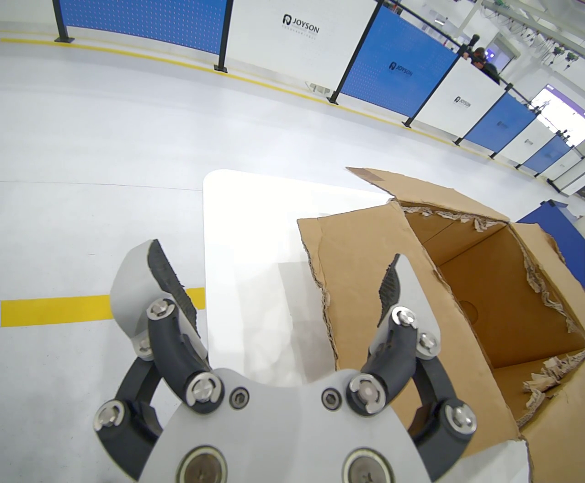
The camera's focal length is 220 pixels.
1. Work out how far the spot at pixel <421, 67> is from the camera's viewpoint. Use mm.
2682 mm
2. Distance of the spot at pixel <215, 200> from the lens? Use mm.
367 mm
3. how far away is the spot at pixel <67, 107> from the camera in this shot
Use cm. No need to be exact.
125 cm
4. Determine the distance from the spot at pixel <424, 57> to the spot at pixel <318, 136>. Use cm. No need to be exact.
199 cm
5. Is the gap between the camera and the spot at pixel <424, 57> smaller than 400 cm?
Yes
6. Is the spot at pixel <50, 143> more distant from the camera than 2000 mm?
No
